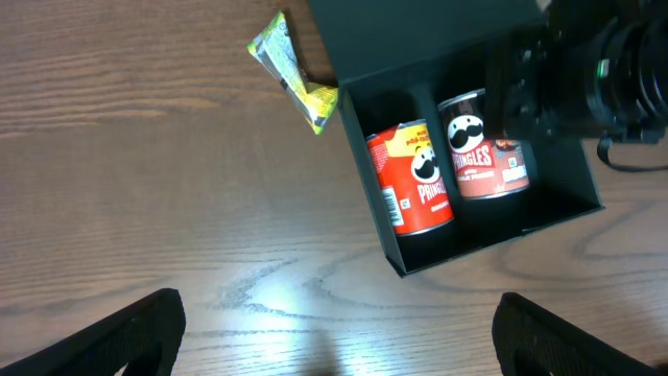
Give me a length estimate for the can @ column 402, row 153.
10.0 centimeters

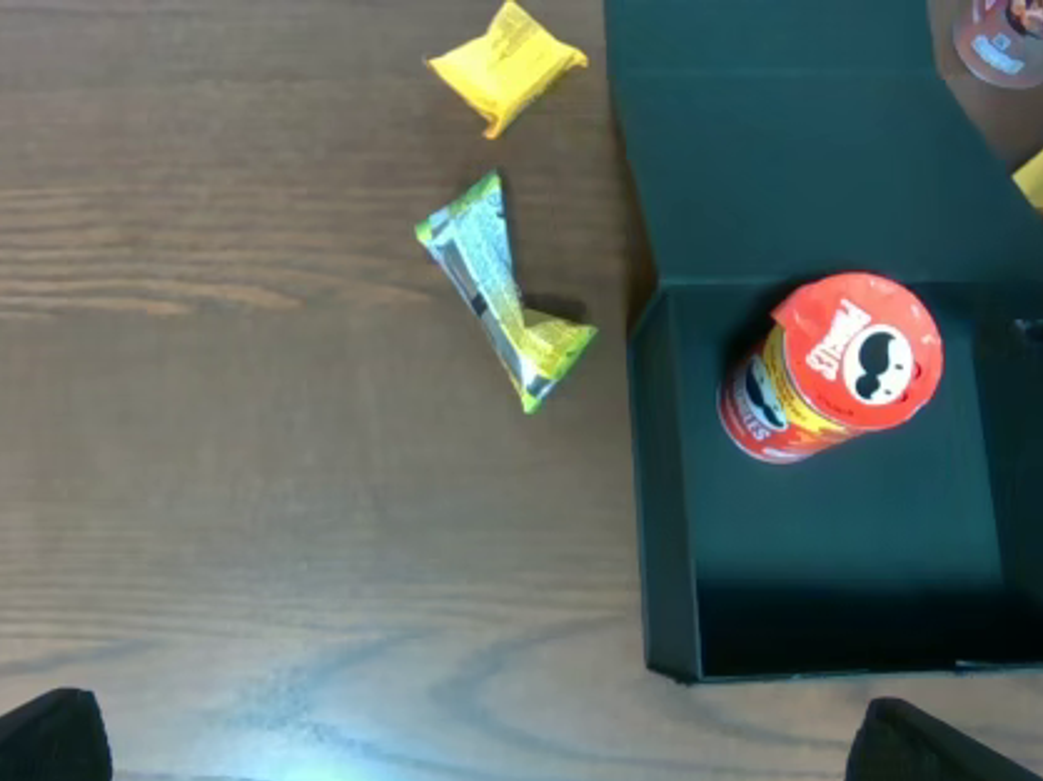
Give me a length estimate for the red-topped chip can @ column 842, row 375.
10.8 centimeters

